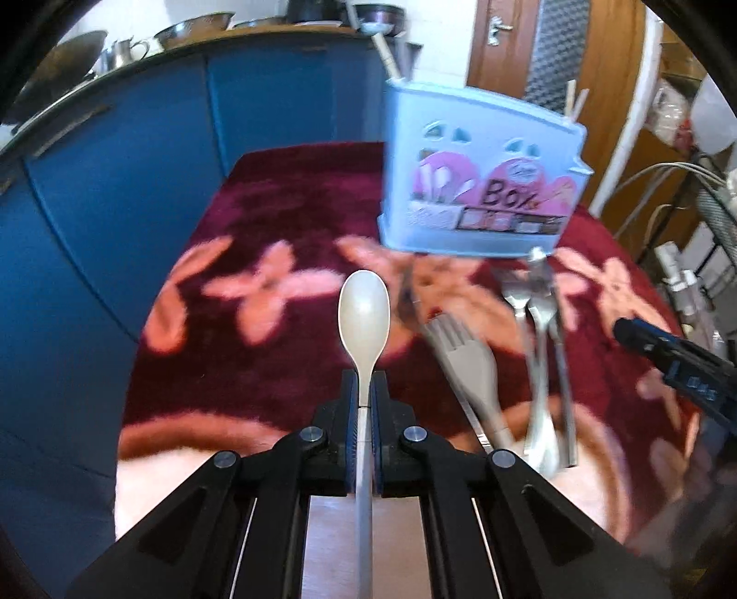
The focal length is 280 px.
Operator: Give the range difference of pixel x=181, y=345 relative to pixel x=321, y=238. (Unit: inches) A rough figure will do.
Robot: Roughly -3 inches.
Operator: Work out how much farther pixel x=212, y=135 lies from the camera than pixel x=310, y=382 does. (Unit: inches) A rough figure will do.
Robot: Roughly 11 inches.
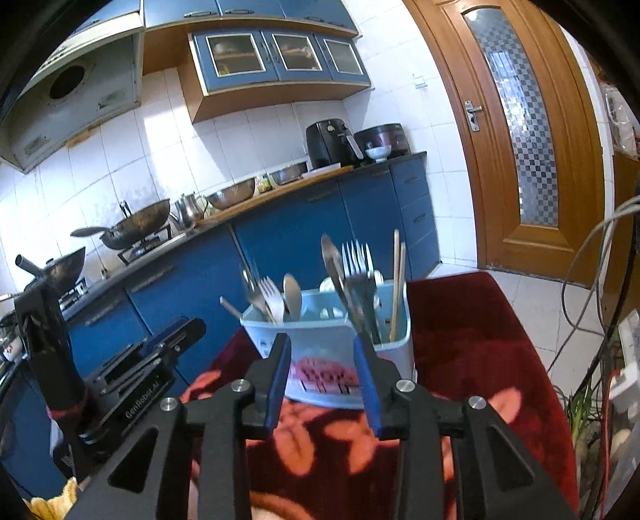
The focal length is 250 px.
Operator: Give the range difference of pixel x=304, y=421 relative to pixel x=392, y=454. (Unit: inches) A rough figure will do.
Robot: Roughly 3 inches.
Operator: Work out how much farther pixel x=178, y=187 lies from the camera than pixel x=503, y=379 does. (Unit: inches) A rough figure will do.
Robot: Roughly 30 inches.
